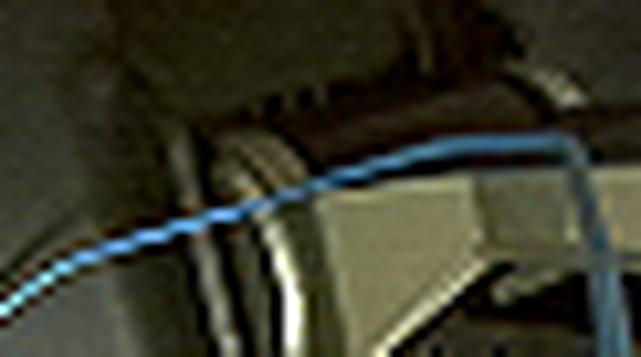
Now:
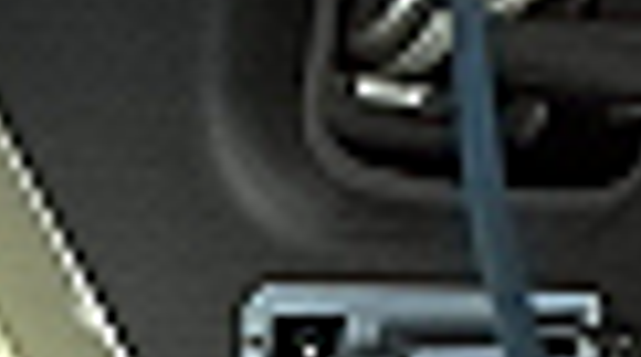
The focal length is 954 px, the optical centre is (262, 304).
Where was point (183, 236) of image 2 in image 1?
out of view
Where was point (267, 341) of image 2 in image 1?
out of view
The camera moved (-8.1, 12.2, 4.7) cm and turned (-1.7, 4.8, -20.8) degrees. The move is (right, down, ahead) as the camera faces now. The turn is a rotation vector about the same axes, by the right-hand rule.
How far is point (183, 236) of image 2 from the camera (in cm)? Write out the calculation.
Same point in image 1: out of view, so can't triangulate
Depth by eye ~ 40.5 cm
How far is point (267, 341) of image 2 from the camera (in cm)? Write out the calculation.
Same point in image 1: out of view, so can't triangulate
Depth by eye ~ 42.8 cm
